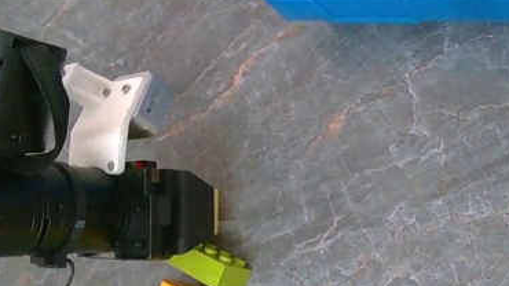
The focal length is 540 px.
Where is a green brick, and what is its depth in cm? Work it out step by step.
Location: (213, 263)
Edge pixels: (202, 283), (219, 248)
Size in pixels = √((219 - 202)² + (283 - 248)²) = 39 px
Real size ≈ 2.9 cm
Depth = focal length · real size / size in pixels = 540 · 2.9 / 39 = 40.2 cm
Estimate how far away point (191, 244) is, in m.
0.379
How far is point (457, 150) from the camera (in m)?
0.349
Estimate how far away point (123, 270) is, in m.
0.485
